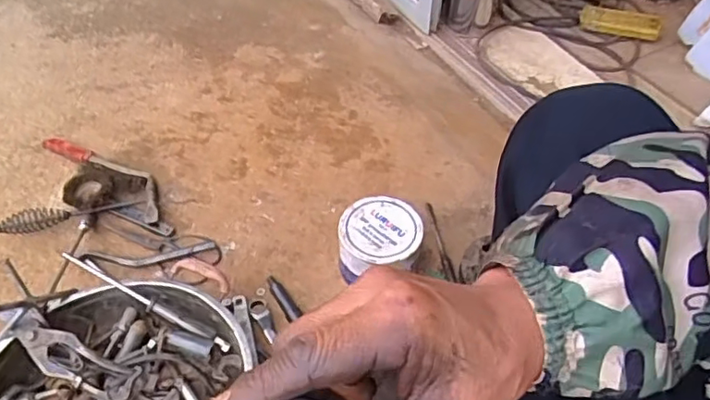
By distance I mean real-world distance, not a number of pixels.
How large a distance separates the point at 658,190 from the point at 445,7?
1.35 metres

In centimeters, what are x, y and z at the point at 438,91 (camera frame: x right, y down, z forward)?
(18.6, -24.2, 130.0)

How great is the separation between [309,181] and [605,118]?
27.31 inches

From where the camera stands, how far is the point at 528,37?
1513mm

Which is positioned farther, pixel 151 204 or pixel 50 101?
pixel 50 101

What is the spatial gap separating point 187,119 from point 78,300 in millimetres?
516

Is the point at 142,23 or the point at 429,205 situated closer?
the point at 429,205

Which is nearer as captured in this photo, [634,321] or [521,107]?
[634,321]

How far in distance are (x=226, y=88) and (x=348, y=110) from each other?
0.888 ft

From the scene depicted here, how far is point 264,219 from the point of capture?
99.5 cm

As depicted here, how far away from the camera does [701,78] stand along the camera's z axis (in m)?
1.38

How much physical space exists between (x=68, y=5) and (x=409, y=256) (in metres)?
1.18

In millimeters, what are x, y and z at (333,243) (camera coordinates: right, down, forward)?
(-36, 71, 969)

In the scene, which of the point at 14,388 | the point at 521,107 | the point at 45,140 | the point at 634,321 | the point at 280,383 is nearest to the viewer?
the point at 280,383

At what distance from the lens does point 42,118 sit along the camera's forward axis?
3.844 ft

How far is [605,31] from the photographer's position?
5.007 ft

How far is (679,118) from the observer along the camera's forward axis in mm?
1299

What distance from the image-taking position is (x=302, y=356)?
0.23 metres

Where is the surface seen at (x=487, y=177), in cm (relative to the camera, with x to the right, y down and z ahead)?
(24.5, -4.2, 108.0)

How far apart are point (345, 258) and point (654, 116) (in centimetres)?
53.4

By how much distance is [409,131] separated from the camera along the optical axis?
116.3 cm

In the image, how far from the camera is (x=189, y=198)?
40.30 inches

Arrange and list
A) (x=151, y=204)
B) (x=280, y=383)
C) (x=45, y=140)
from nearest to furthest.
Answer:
(x=280, y=383)
(x=151, y=204)
(x=45, y=140)
